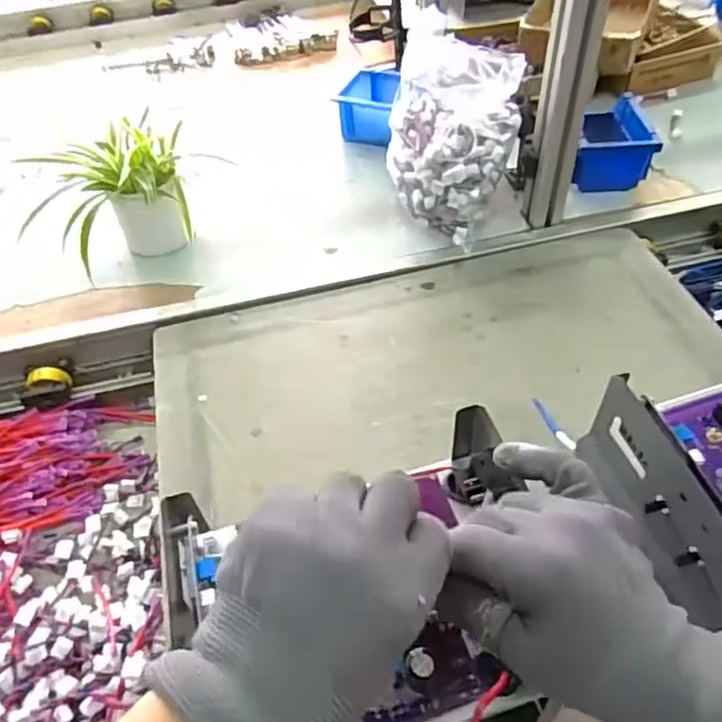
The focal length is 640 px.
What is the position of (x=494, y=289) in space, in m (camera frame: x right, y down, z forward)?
(0.154, -0.083, 0.737)

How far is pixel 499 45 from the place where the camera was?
3.466 ft

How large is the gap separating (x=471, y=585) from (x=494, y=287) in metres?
0.476

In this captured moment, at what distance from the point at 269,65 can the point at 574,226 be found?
33.27 inches

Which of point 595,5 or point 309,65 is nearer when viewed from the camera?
point 595,5

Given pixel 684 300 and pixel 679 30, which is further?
pixel 679 30

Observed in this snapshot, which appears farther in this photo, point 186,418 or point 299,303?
point 299,303

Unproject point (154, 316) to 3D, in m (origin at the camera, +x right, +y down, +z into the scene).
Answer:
(-0.246, -0.054, 0.748)

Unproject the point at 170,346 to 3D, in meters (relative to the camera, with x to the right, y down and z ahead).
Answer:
(-0.216, -0.017, 0.712)

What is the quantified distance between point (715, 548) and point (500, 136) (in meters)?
0.509

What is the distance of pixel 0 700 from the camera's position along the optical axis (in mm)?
531

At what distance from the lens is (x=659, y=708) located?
0.873 feet

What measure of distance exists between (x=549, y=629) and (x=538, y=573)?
0.080 feet

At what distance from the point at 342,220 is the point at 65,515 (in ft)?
1.685

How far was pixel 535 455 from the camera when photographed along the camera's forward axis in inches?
13.70

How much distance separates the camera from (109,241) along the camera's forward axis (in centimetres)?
80.1

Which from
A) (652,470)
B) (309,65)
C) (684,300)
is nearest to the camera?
(652,470)

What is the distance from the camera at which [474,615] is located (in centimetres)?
31.2

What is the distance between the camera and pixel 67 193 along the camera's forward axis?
73.1 centimetres

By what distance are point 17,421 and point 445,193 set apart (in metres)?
0.555

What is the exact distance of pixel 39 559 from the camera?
0.633 m

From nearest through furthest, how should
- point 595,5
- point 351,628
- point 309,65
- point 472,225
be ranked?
1. point 351,628
2. point 595,5
3. point 472,225
4. point 309,65

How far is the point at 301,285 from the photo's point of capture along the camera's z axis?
76.0 cm
